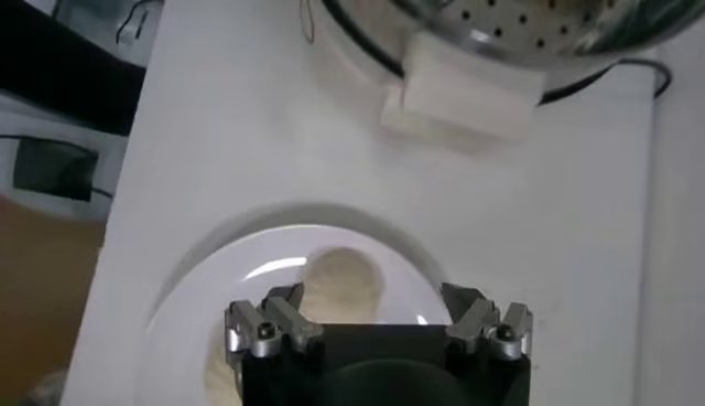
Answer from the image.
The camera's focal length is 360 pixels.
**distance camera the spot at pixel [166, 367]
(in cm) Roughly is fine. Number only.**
32

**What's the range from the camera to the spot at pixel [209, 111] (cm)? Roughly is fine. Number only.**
36

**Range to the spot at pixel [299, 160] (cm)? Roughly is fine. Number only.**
37

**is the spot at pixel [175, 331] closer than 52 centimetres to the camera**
Yes

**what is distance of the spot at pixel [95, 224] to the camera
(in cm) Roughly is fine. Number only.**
87

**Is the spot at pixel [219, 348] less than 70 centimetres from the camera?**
Yes

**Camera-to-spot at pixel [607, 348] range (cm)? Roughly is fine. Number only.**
39

